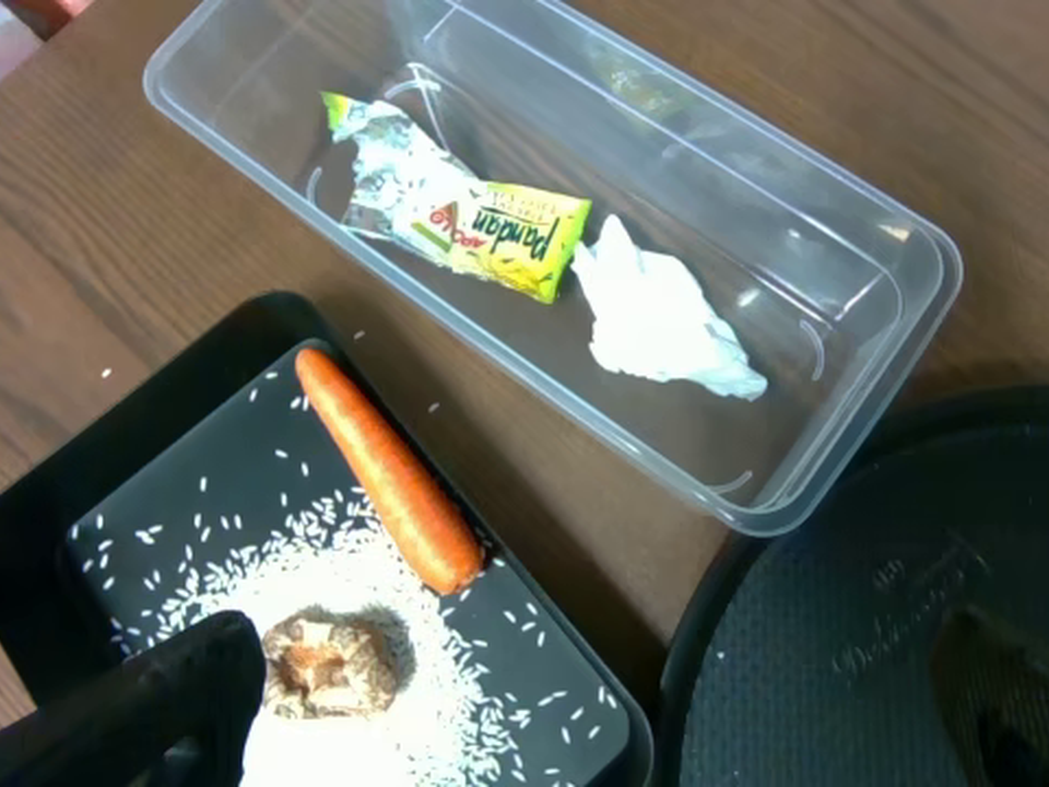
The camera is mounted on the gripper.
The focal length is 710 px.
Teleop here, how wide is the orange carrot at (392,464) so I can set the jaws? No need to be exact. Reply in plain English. Side to side, the width of the orange carrot at (392,464) is about 3 cm.
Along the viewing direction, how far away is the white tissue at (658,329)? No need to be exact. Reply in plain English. The distance between the lens and the white tissue at (658,329) is 31 cm.
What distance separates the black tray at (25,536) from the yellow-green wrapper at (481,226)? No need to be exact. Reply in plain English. The segment joining the black tray at (25,536) and the yellow-green wrapper at (481,226) has a length of 26 cm.
